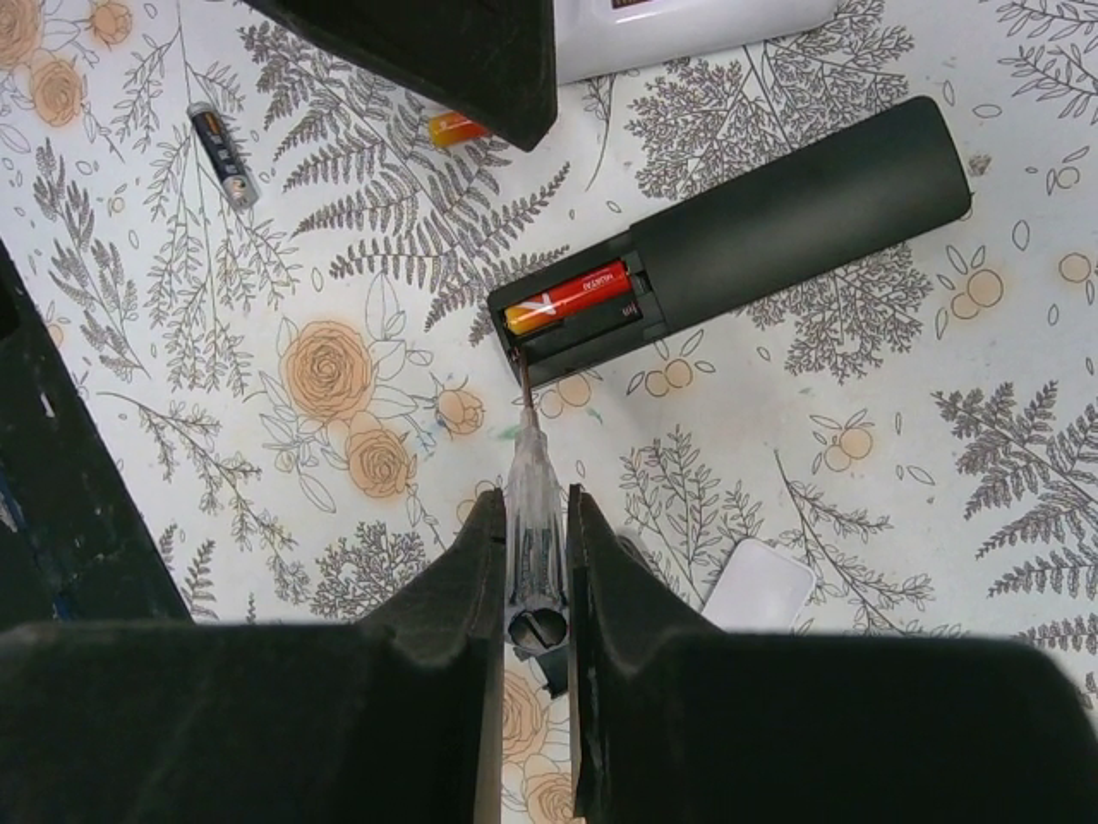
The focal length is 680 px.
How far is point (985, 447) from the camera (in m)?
0.207
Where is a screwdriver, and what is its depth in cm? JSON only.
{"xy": [536, 610], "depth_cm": 11.7}
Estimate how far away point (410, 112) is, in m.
0.246
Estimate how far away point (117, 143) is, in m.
0.280
